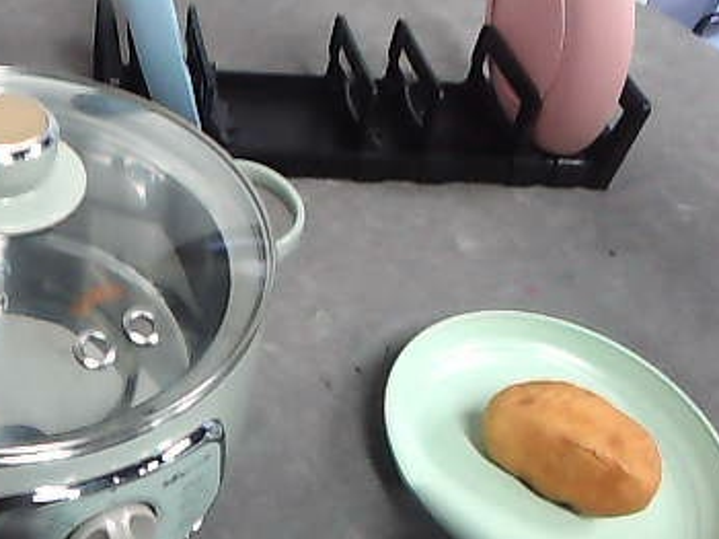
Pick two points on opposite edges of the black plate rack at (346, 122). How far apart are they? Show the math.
Real size ~ 10.2 cm
Edge pixels: (410, 179), (419, 47)
Size in pixels = sqrt((419 - 410)**2 + (179 - 47)**2) = 132 px
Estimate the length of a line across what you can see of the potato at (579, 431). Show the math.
Real size ~ 6.0 cm
Edge pixels: (548, 496), (597, 396)
Size in pixels = sqrt((597 - 548)**2 + (496 - 396)**2) = 111 px
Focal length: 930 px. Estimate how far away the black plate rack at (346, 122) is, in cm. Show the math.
Depth = focal length * real size / size in pixels = 930 * 10.2 / 132 = 71.9 cm
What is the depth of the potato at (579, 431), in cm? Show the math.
Depth = focal length * real size / size in pixels = 930 * 6.0 / 111 = 50.3 cm
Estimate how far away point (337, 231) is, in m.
0.666
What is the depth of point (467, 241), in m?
0.681
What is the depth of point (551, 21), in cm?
65.5
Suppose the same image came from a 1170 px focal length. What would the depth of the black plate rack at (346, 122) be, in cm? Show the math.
Depth = focal length * real size / size in pixels = 1170 * 10.2 / 132 = 90.4 cm
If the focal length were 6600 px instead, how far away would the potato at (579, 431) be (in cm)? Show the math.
Depth = focal length * real size / size in pixels = 6600 * 6.0 / 111 = 356.8 cm
